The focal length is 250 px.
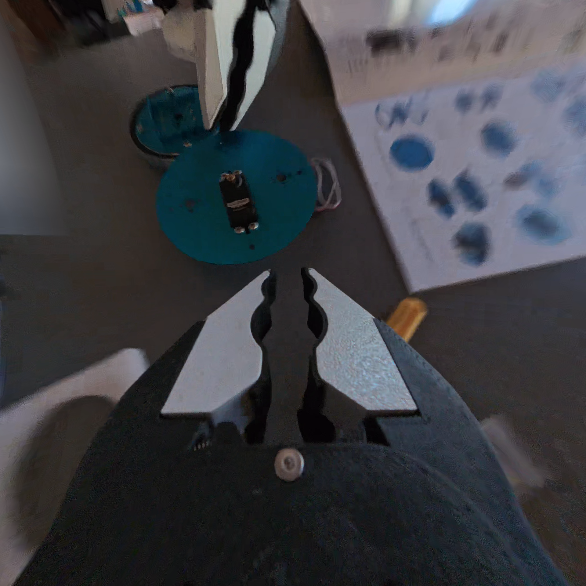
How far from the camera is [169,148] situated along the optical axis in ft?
0.706

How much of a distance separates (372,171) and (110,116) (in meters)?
0.274

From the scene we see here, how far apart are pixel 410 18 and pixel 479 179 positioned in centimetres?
20.9

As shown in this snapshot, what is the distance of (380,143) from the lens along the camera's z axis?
232mm

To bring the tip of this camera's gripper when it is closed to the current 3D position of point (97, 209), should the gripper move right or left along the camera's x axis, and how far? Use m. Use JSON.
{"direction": "left", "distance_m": 0.175}

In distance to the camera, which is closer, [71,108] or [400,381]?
[400,381]

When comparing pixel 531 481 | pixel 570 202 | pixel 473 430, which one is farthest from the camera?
pixel 570 202

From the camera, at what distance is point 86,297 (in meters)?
0.198

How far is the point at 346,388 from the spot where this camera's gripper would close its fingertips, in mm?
95

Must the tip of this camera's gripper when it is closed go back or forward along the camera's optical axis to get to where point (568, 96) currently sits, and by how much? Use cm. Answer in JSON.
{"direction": "forward", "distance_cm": 8.7}

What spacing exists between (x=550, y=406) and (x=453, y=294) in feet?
0.291

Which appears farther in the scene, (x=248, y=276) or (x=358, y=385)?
(x=248, y=276)

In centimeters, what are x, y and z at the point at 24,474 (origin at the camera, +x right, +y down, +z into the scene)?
(-17.9, 12.0, 16.3)

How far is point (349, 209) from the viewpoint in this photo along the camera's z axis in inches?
8.37

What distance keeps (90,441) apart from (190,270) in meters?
0.135

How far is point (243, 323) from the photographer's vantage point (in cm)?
9.3

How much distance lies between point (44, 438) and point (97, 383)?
5.5 centimetres

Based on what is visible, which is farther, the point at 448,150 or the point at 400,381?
the point at 448,150

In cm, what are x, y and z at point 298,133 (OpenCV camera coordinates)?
(0.6, -15.6, 24.1)

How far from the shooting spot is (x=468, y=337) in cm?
17.4

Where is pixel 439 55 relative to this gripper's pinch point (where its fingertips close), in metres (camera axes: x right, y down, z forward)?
(0.153, -0.231, 0.099)

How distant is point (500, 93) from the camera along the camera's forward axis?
24.5cm

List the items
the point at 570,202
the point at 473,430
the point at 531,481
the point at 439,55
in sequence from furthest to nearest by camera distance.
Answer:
the point at 439,55 > the point at 570,202 > the point at 531,481 > the point at 473,430

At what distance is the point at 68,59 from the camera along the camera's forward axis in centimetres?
28.5

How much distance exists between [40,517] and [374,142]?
14.92 inches

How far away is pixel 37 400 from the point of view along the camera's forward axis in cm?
16.6

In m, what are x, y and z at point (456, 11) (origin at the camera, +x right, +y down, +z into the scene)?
(0.177, -0.305, 0.266)
